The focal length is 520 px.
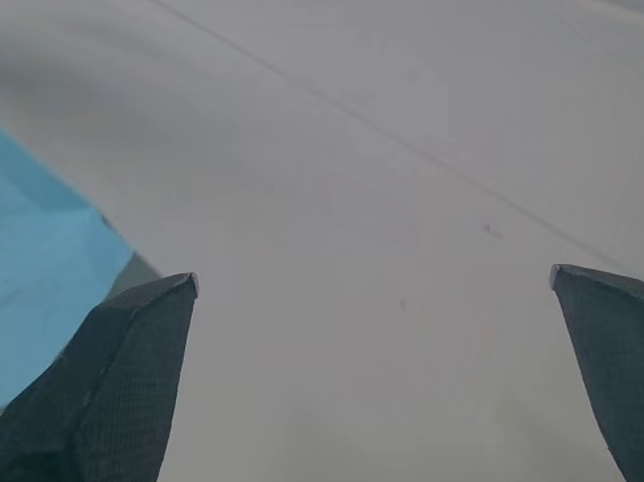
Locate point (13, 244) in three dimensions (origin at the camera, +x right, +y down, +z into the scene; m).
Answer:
(-0.140, 0.002, 0.237)

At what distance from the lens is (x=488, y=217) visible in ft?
0.820

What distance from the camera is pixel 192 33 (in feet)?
1.264

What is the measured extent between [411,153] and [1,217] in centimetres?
20.9

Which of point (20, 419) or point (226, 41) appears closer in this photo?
point (20, 419)

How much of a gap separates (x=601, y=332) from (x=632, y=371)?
0.41 inches

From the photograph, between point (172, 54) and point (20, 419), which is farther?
point (172, 54)

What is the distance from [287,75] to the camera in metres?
0.343

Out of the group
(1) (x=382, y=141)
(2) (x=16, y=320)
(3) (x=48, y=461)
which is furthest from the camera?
(1) (x=382, y=141)

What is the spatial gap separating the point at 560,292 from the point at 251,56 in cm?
31.2

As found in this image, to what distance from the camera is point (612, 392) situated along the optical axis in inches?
3.20

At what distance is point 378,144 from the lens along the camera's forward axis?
0.954 ft

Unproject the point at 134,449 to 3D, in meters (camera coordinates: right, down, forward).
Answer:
(-0.025, 0.028, 0.071)

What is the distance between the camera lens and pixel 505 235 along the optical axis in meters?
0.241

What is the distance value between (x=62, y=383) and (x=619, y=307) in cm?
7.9

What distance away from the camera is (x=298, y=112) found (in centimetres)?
31.4

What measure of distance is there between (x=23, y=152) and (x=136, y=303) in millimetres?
229

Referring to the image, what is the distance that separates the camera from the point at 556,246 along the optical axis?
0.236 m

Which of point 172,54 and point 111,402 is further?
point 172,54

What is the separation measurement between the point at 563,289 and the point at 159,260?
0.183m

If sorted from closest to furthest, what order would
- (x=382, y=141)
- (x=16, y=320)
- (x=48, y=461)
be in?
(x=48, y=461) → (x=16, y=320) → (x=382, y=141)

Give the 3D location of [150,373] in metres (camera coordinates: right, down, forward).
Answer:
(-0.025, 0.019, 0.077)

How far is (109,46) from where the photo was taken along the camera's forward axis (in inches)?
14.91
